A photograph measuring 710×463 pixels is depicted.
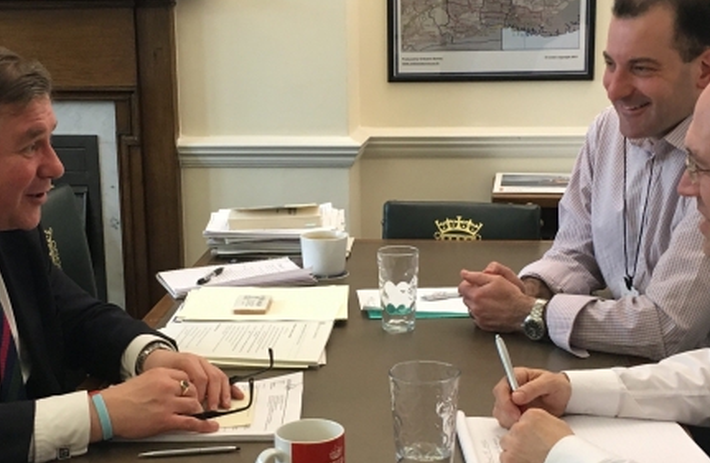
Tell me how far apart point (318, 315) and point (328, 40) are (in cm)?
171

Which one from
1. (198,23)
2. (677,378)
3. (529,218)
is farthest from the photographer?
(198,23)

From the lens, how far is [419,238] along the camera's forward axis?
2.91 m

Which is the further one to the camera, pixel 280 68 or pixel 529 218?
pixel 280 68

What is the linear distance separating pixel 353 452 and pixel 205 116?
7.81 ft

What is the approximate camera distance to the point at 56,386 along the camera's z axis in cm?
179

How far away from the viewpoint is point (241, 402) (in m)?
1.54

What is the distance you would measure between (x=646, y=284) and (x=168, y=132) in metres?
1.94

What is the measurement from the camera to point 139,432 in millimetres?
1379

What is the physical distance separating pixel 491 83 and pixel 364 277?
170cm

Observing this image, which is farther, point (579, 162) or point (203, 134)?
point (203, 134)

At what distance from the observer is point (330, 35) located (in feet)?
11.4

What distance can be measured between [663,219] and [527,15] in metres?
1.86

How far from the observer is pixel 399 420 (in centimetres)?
125

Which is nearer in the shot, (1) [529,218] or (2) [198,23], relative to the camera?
(1) [529,218]

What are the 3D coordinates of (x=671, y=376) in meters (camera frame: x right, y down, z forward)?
(0.45, 0.21, 1.50)

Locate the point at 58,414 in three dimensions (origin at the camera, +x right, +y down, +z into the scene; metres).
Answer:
(-0.38, 0.24, 1.35)

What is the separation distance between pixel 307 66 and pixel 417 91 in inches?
20.3

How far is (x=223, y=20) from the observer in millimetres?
3499

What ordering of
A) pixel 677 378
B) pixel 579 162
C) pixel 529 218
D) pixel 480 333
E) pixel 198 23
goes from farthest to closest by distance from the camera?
1. pixel 198 23
2. pixel 529 218
3. pixel 579 162
4. pixel 480 333
5. pixel 677 378

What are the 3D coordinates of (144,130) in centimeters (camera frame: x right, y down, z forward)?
(-71, -34, 355)

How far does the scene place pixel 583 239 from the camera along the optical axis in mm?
2380

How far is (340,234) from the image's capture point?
2.41 meters
